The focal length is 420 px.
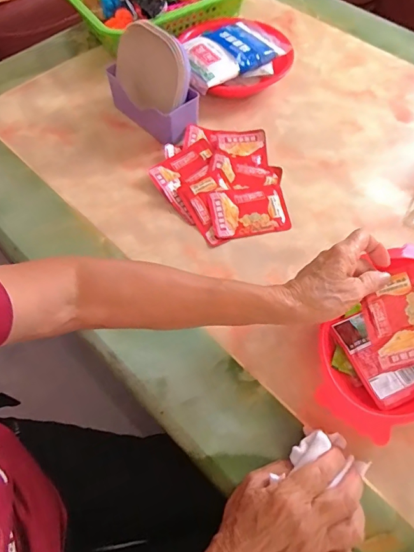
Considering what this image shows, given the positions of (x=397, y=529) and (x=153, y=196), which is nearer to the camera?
(x=397, y=529)

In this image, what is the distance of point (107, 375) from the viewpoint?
939mm

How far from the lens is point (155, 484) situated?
1.725 ft

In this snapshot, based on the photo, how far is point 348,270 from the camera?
15.02 inches

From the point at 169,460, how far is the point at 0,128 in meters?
0.546

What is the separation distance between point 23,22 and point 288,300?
3.453 feet

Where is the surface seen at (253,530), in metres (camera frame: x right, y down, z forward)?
(0.039, 0.211, 0.353)

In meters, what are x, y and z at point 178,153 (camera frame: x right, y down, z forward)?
(-0.041, -0.176, 0.595)

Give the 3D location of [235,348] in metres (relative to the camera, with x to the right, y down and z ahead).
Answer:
(0.032, 0.080, 0.466)

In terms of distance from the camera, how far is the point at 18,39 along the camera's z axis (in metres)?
1.021

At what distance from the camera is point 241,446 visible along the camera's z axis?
41.4 centimetres

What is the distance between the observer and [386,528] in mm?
379

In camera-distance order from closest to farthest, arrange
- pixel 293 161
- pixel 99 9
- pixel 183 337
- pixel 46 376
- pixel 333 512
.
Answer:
pixel 333 512 < pixel 183 337 < pixel 293 161 < pixel 99 9 < pixel 46 376

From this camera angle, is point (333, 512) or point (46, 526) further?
point (46, 526)

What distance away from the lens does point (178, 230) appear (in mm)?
551

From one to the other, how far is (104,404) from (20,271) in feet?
2.196

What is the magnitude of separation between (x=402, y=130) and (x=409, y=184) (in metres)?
0.118

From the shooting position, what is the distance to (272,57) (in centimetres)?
66.0

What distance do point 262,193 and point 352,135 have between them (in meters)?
0.198

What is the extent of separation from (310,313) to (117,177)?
1.188ft

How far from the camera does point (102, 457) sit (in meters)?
0.531

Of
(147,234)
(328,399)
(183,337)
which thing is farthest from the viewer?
(147,234)
